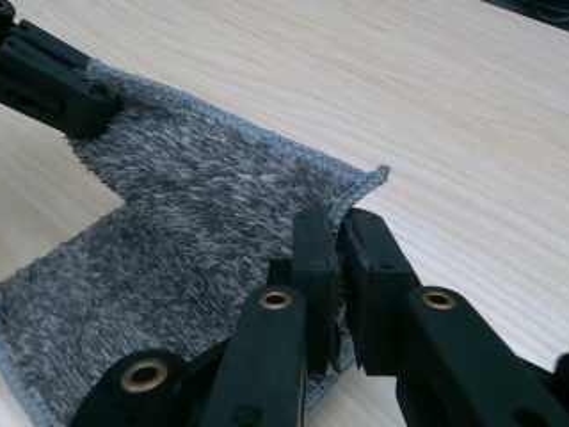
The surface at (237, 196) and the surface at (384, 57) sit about 26.5 centimetres from each other.
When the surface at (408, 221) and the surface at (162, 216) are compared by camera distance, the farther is the surface at (408, 221).
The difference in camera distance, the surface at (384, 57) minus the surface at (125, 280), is 12.4 centimetres.
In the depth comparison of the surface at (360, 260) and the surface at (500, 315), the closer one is the surface at (360, 260).
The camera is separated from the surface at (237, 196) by 10.2 centimetres.
